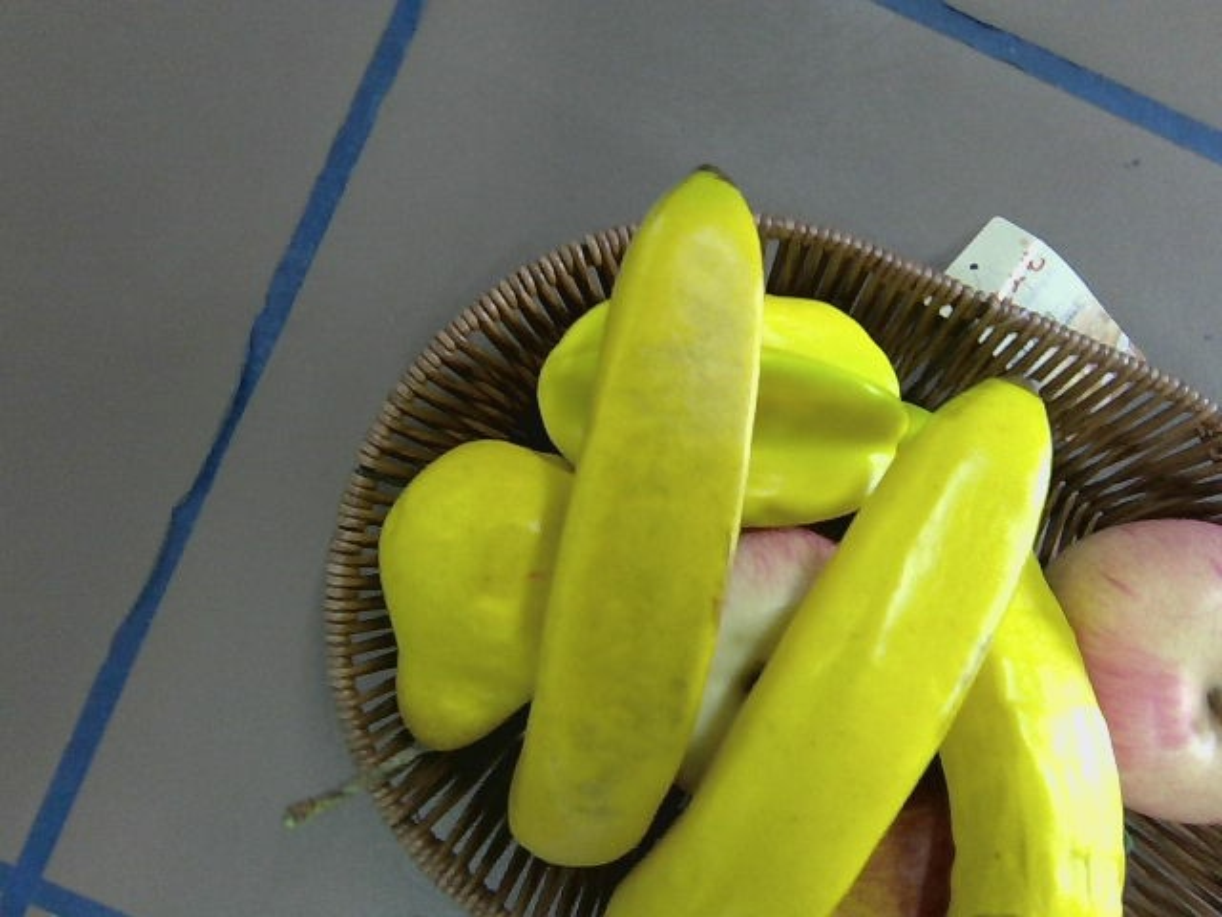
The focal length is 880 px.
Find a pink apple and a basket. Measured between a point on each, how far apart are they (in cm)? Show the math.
Pink apple: pixel (1138, 583), depth ~ 23.1 cm
Basket: pixel (1135, 434), depth ~ 27.2 cm
Offset across the image ~ 4.6 cm
Depth offset = 27.2 - 23.1 = 4.1 cm
Straight-line distance = sqrt(offset across the image**2 + depth offset**2) = sqrt(4.6**2 + 4.1**2) = 6.2 cm
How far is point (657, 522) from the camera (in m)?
0.188
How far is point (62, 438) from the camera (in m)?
0.298
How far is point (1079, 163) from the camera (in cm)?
29.8
